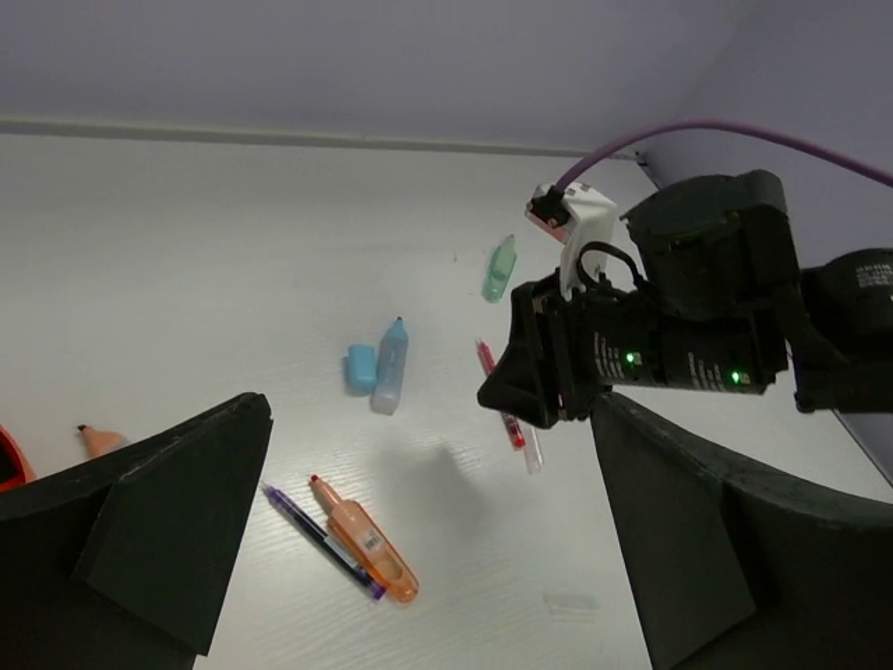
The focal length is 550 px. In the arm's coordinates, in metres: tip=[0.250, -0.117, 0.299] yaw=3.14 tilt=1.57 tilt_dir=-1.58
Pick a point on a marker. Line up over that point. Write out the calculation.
Marker: pixel (281, 501)
Going straight down, the gripper lands at: (295, 626)
Gap right in the picture: about -0.025 m
Gap up in the picture: about 0.081 m
Picture right, in the arm's axes = (cos(yaw), sin(yaw)) = (cos(3.14), sin(3.14)) = (-1.000, 0.002)
Picture up, in the arm's axes = (-sin(yaw), cos(yaw)) = (-0.002, -1.000)
Move = gap right * picture right + gap up * picture up = -0.025 * (-1.000, 0.002) + 0.081 * (-0.002, -1.000) = (0.025, -0.081) m
Target = tip + move = (0.250, -0.117) + (0.025, -0.081) = (0.275, -0.198) m
Distance to move = sqrt(0.025^2 + (-0.081)^2) = 0.085 m
Lined up before the move (within 0.02 m)? 0.085 >= 0.02, so no
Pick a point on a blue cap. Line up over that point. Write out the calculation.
Blue cap: pixel (360, 355)
Going straight down, the gripper lands at: (295, 626)
Gap right in the picture: about 0.019 m
Gap up in the picture: about 0.218 m
Picture right, in the arm's axes = (cos(yaw), sin(yaw)) = (cos(3.14), sin(3.14)) = (-1.000, 0.002)
Picture up, in the arm's axes = (-sin(yaw), cos(yaw)) = (-0.002, -1.000)
Move = gap right * picture right + gap up * picture up = 0.019 * (-1.000, 0.002) + 0.218 * (-0.002, -1.000) = (-0.019, -0.218) m
Target = tip + move = (0.250, -0.117) + (-0.019, -0.218) = (0.231, -0.335) m
Distance to move = sqrt((-0.019)^2 + (-0.218)^2) = 0.219 m
Lined up before the move (within 0.02 m)? 0.219 >= 0.02, so no
